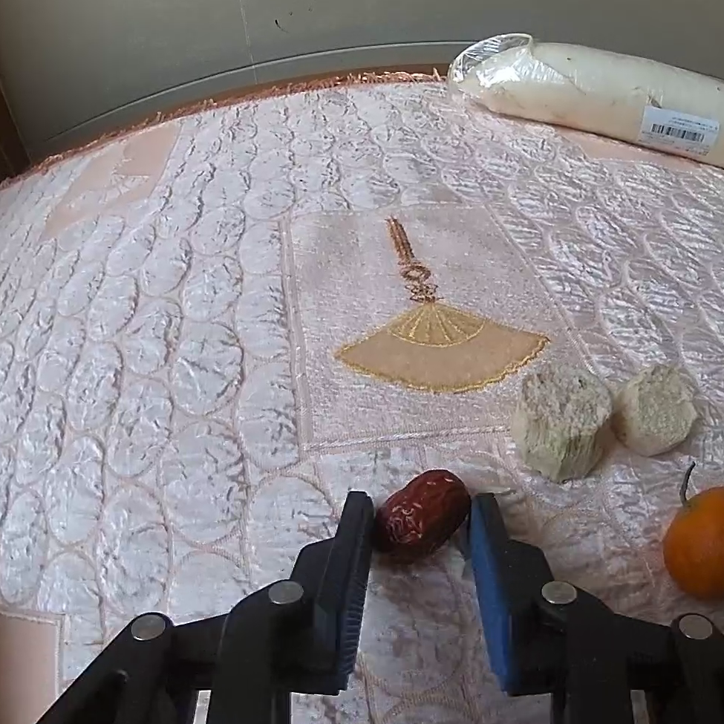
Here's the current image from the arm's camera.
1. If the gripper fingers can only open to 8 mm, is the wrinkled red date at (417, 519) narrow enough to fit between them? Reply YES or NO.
NO
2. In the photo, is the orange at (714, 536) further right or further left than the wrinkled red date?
Right
